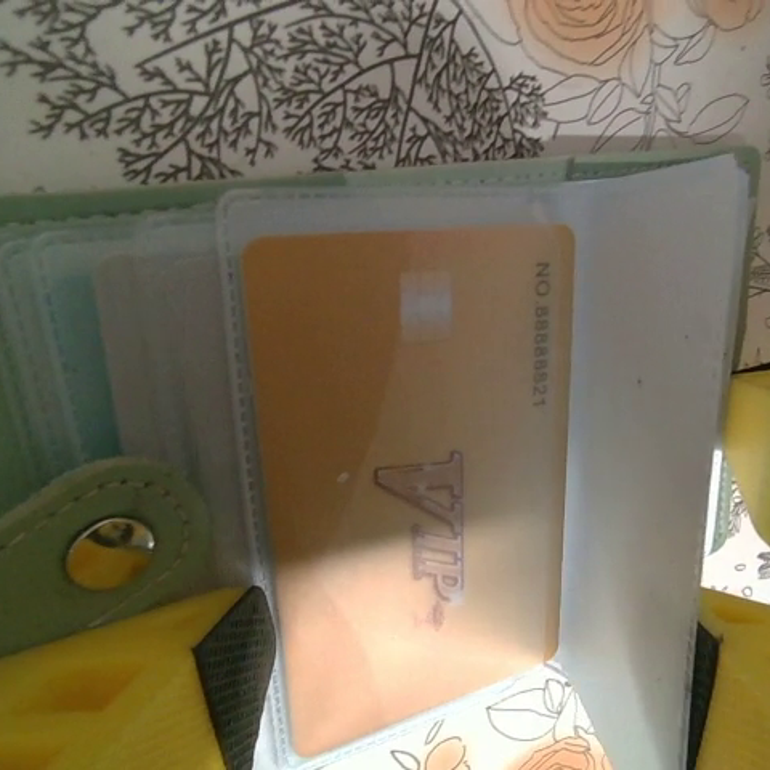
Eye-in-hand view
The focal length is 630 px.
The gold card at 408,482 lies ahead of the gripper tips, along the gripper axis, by 1.8 centimeters.
